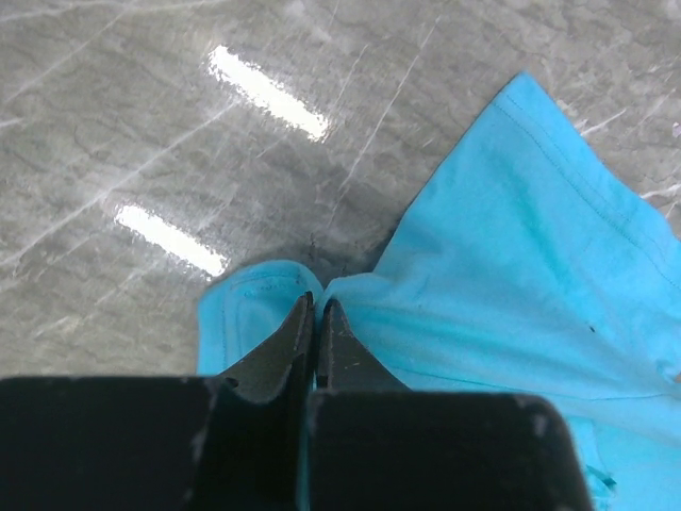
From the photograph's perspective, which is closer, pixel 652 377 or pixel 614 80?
pixel 614 80

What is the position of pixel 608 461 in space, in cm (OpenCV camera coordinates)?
(17.1, 12.9, 26.2)

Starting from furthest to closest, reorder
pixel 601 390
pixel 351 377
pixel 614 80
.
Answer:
pixel 601 390
pixel 614 80
pixel 351 377

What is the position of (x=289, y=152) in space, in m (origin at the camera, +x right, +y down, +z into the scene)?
(-0.023, -0.049, 0.193)

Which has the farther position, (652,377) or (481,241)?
(652,377)

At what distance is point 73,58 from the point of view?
0.171m

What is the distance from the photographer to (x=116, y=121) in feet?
0.588

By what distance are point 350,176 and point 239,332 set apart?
0.092 metres

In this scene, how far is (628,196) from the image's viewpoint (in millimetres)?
220

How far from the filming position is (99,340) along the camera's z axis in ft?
0.662

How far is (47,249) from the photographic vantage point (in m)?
0.188

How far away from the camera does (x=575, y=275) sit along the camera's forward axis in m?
0.222

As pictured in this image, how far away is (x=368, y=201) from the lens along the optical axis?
204 millimetres

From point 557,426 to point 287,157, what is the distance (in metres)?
0.177

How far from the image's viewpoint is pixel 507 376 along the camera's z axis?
0.726 ft

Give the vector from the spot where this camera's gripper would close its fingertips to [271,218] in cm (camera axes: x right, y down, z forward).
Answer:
(-2.6, -3.6, 5.0)

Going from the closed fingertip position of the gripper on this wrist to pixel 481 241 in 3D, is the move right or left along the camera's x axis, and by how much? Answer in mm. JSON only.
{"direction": "right", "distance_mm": 78}

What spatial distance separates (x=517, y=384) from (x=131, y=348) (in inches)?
7.93

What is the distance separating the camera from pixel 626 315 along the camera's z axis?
0.234 meters

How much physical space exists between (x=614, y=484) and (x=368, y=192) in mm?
249

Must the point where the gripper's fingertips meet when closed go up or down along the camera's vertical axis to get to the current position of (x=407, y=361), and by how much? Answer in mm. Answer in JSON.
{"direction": "down", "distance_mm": 35}

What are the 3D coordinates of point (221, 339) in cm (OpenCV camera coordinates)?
(-5.7, 4.0, 20.4)

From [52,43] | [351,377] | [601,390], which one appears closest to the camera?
[351,377]

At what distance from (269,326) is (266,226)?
48mm

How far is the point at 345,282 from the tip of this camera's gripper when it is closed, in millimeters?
47

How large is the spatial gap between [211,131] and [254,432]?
0.165 meters

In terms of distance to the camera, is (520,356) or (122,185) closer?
(122,185)
